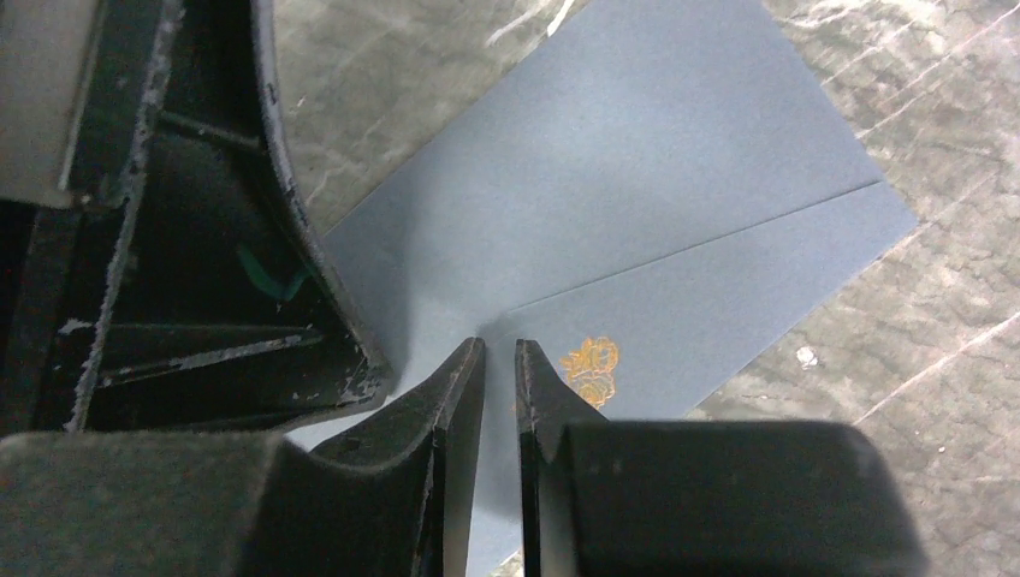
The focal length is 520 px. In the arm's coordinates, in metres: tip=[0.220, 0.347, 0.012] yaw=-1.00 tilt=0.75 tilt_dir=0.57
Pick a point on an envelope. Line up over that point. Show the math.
Envelope: pixel (646, 204)
Where the gripper would land: (500, 347)
Error right in the picture ≈ 0.042 m
Error up in the picture ≈ 0.042 m
Picture right, in the arm's axes = (cos(yaw), sin(yaw)) = (cos(-1.00), sin(-1.00)) = (0.540, -0.841)
Picture up, in the arm's axes = (-sin(yaw), cos(yaw)) = (0.841, 0.540)
Move = error right × picture right + error up × picture up = 0.042 × (0.540, -0.841) + 0.042 × (0.841, 0.540) = (0.058, -0.013) m
New position = tip + move = (0.220, 0.347) + (0.058, -0.013) = (0.278, 0.334) m
Length of the move = √(0.058² + (-0.013)²) = 0.059 m
Lined up to begin with (within 0.02 m)? 0.059 ≥ 0.02, so no
